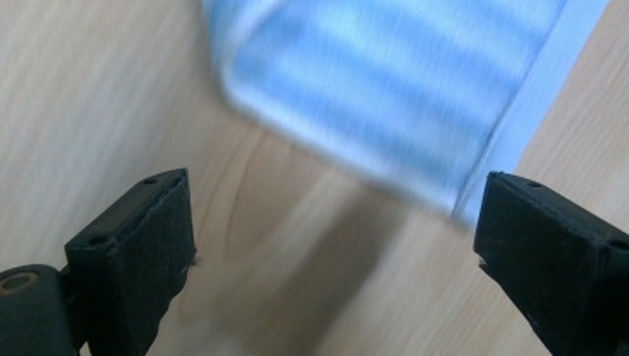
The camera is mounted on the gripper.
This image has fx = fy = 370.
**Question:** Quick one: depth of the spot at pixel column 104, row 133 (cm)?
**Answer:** Roughly 12.0 cm

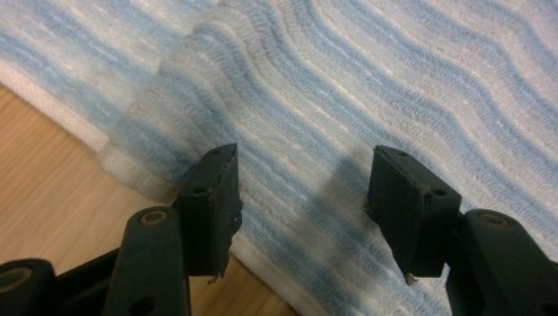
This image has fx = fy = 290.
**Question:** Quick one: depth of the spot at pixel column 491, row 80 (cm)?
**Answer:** Roughly 11.8 cm

